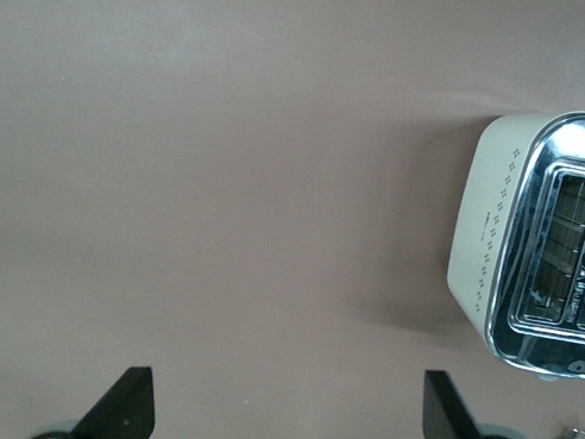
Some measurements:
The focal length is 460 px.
Prompt: In this photo, does pixel (41, 6) lie less than 0.26 m from the point the shot was taken from?
Response: No.

Prompt: how far apart pixel (555, 229) and pixel (41, 6)
Response: About 0.640 m.

Prompt: Which is at less depth: pixel (555, 229) or pixel (328, 161)?
Response: Pixel (555, 229).

Prompt: Could you estimate how far pixel (394, 93) is from the camera?
Response: About 0.553 m.

